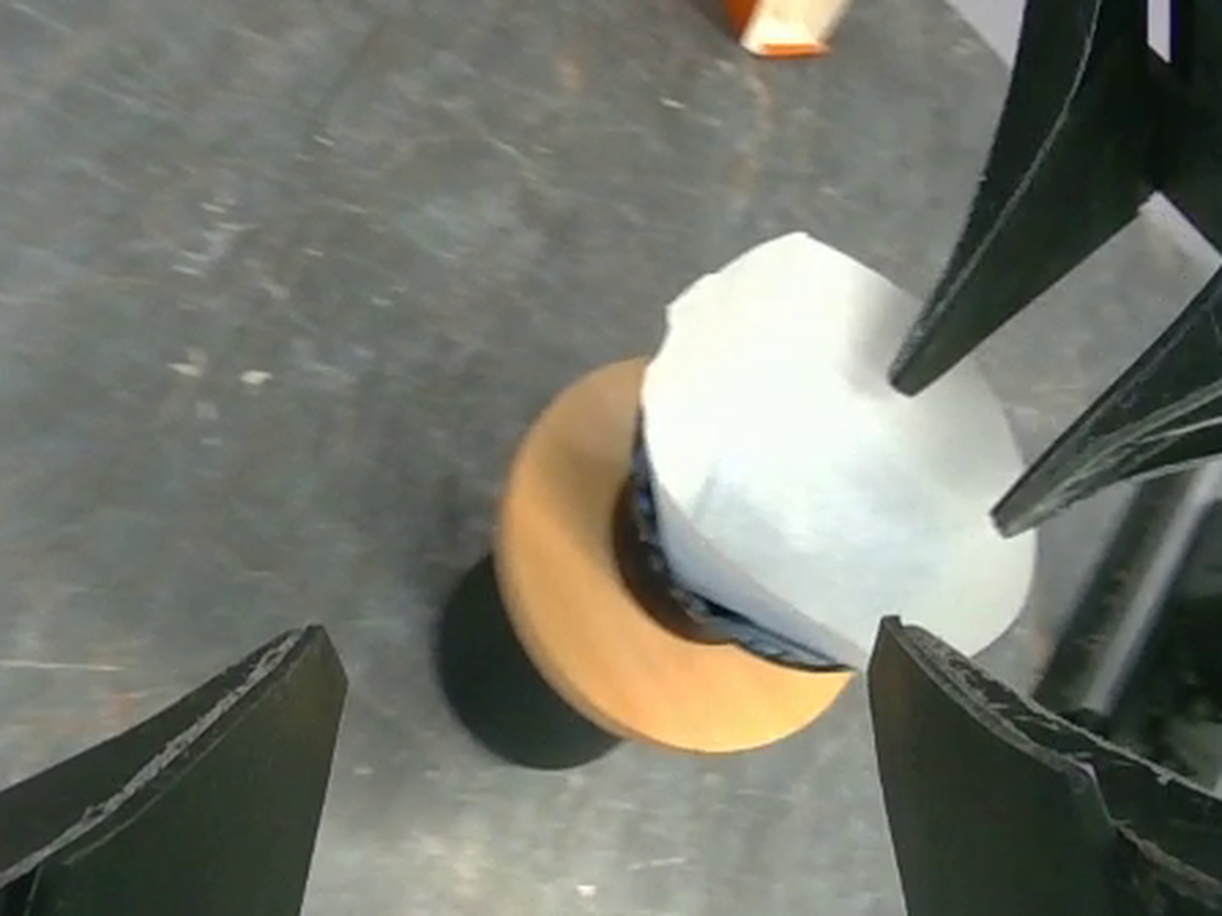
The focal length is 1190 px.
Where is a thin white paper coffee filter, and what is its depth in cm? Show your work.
Position in the image: (832, 482)
Opposite edges: (804, 235), (862, 666)
Span in the image = √((862 − 804)² + (666 − 235)²) = 435 px
Physical span ≈ 10.5 cm
Depth = focal length × physical span ÷ span in the image = 1190 × 10.5 ÷ 435 = 28.7 cm
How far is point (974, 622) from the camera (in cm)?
28.3
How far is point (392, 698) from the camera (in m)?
0.442
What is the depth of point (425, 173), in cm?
52.3
